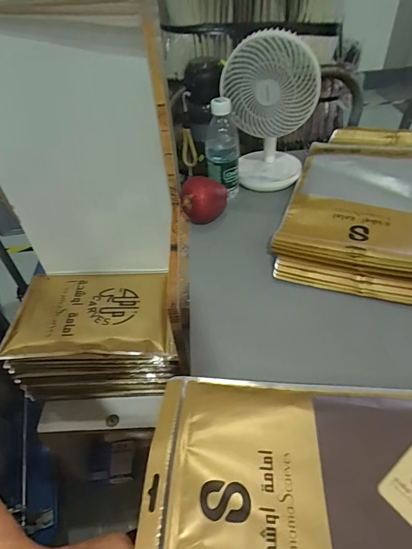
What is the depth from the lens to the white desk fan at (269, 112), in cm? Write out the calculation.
Edges: (284, 30), (245, 188)
Physical span across the view ≈ 29.2 cm
Span in pixels = √((284 - 245)² + (188 - 30)²) = 163 px
Focal length ≈ 350 px
Distance = focal length · physical span / span in pixels = 350 · 29.2 / 163 = 62.7 cm
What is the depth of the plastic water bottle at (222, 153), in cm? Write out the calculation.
Edges: (228, 98), (228, 197)
Physical span across the view ≈ 17.8 cm
Span in pixels = 197 - 98 = 99 px
Distance = focal length · physical span / span in pixels = 350 · 17.8 / 99 = 62.9 cm
